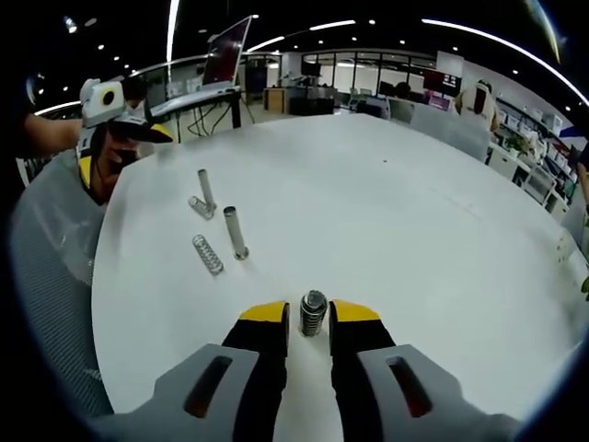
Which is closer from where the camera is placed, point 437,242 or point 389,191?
point 437,242

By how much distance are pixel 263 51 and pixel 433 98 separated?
16.279ft

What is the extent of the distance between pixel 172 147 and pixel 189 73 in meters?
5.59

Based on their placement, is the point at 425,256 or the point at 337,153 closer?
the point at 425,256

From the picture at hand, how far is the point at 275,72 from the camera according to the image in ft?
15.54

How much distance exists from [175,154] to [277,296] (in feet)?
1.70

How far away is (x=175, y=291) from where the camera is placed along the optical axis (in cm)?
15.4

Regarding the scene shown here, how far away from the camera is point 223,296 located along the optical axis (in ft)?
0.52

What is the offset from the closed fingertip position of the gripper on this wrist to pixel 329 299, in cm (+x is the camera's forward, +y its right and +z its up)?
(3.6, 2.1, -1.1)

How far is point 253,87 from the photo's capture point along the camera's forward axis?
4661mm

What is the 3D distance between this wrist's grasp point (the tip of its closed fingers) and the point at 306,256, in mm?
77

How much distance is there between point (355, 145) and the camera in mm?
500

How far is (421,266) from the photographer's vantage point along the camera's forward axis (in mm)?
187

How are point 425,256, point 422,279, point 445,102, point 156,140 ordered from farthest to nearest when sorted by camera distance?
point 445,102 → point 156,140 → point 425,256 → point 422,279

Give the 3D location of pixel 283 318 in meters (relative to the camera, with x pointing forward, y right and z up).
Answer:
(0.084, -0.009, -0.048)

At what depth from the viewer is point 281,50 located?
4.43 meters

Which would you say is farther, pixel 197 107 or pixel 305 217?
pixel 197 107

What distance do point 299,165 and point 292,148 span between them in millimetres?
100

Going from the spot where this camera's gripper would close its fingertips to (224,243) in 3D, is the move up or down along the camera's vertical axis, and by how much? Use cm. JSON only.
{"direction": "up", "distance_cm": 3.2}

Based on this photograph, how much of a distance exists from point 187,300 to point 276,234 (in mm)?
123

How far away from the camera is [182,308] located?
0.464 ft

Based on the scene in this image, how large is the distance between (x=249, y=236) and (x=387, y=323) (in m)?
0.17

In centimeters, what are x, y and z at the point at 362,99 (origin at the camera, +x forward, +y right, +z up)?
(414.5, 152.7, 298.4)

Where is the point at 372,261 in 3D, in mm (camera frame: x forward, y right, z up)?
(196, 75, -46)

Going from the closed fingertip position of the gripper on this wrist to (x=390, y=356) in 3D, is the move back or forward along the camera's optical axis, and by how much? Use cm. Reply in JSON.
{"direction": "back", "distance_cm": 7.2}

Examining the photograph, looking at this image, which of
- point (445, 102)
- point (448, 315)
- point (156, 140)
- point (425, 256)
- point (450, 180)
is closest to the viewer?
point (448, 315)

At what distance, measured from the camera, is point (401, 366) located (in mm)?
48
